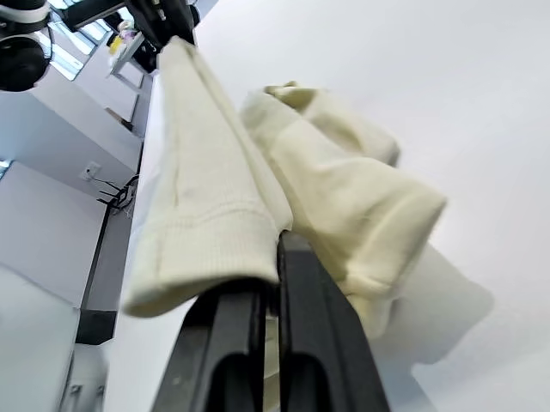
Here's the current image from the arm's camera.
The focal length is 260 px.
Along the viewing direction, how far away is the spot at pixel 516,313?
It's 10.0 centimeters away.
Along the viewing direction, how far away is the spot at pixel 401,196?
It's 9.0 centimeters away.
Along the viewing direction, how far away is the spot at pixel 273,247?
It's 7.3 centimeters away.
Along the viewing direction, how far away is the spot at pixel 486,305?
It's 10.6 centimeters away.
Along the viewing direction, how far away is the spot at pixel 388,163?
It's 16.3 centimeters away.
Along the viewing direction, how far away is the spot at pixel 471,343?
It's 10.5 centimeters away.
